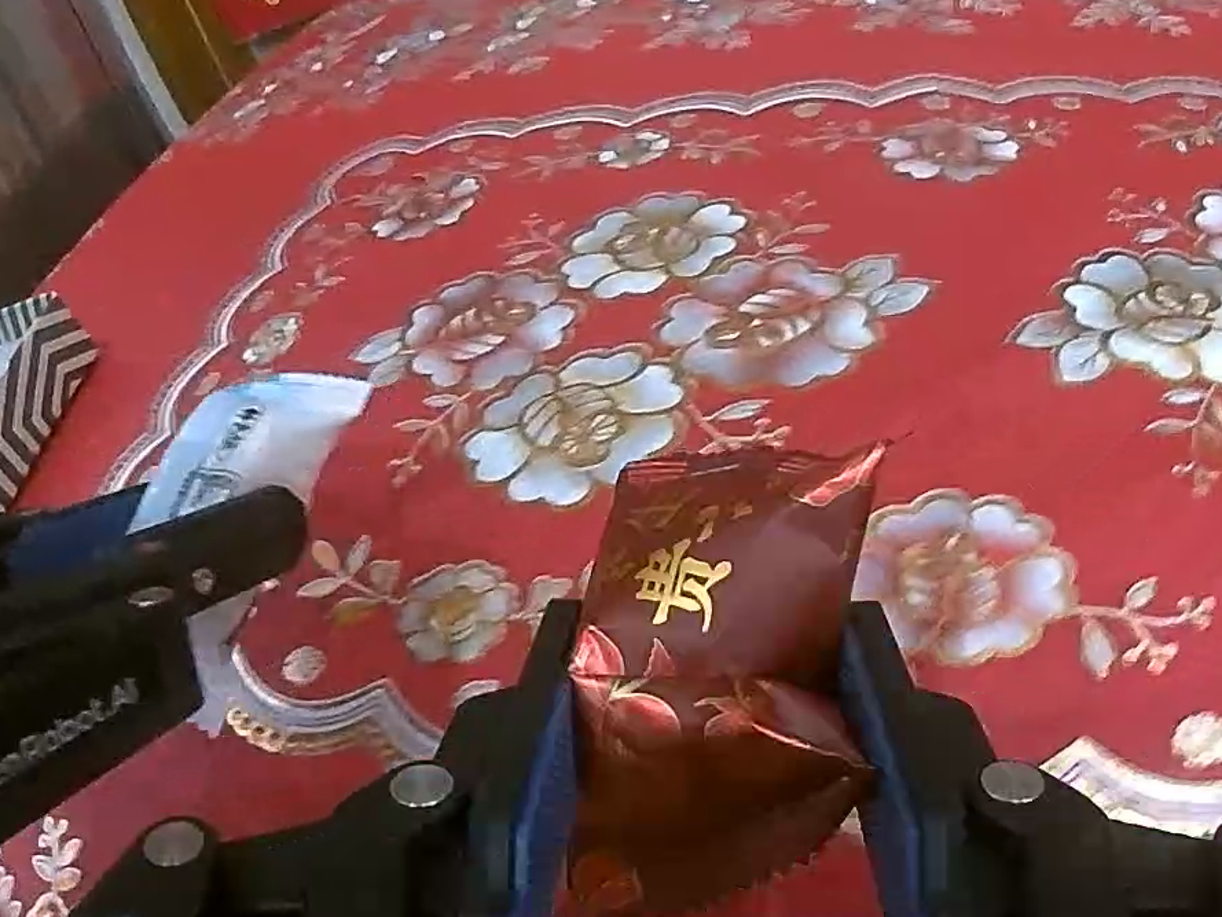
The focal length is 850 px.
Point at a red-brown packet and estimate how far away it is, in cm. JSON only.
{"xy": [720, 766], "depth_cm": 9.5}
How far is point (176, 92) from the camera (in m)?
0.661
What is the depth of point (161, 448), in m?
0.255
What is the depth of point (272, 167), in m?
0.399
